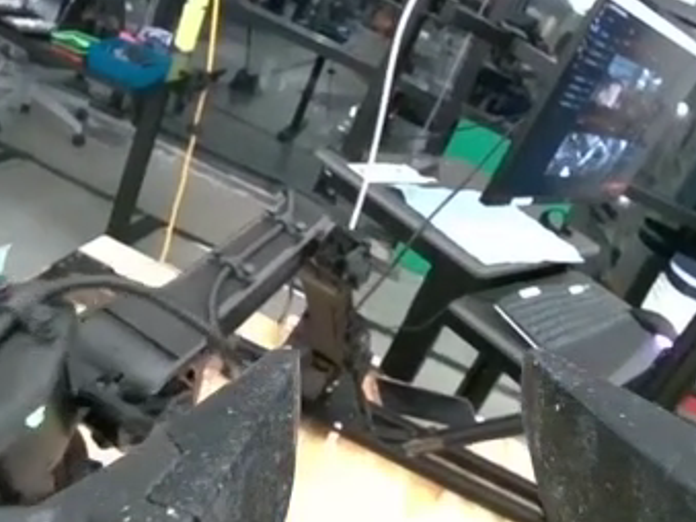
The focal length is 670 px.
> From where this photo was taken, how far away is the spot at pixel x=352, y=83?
382 cm
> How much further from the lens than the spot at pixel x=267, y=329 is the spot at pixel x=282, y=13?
277 cm
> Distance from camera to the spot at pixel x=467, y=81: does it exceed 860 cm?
nope
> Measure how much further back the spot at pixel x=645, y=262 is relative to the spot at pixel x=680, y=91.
253 cm
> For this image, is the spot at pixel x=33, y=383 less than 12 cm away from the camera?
nope
